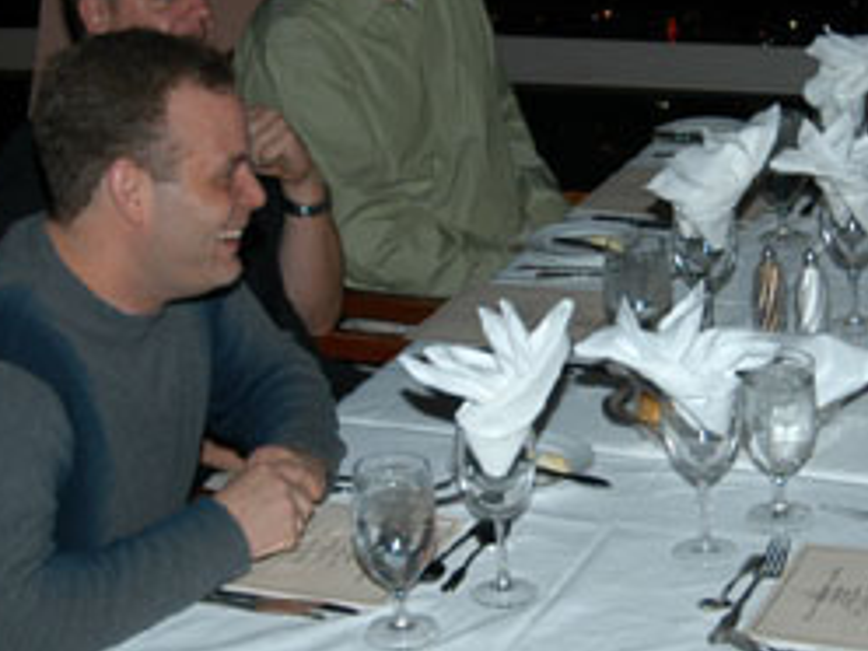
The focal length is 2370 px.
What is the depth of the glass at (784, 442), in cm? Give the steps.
Opposite edges: (776, 354), (786, 531)
True span: about 17.9 cm
Span in pixels = sqrt((786 - 776)^2 + (531 - 354)^2) = 177 px
Distance = focal length * true span / span in pixels = 2370 * 17.9 / 177 = 239.7 cm
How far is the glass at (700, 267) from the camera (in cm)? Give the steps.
Opposite edges: (679, 222), (716, 323)
True span: about 13.7 cm
Span in pixels = sqrt((716 - 679)^2 + (323 - 222)^2) = 108 px
Distance = focal length * true span / span in pixels = 2370 * 13.7 / 108 = 300.6 cm
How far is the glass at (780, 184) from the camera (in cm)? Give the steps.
Opposite edges: (796, 108), (784, 233)
True span: about 17.1 cm
Span in pixels = sqrt((796 - 784)^2 + (233 - 108)^2) = 126 px
Distance = focal length * true span / span in pixels = 2370 * 17.1 / 126 = 321.6 cm
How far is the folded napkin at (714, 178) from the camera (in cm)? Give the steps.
Opposite edges: (779, 107), (708, 249)
True span: about 19.9 cm
Span in pixels = sqrt((779 - 708)^2 + (249 - 107)^2) = 159 px
Distance = focal length * true span / span in pixels = 2370 * 19.9 / 159 = 296.6 cm
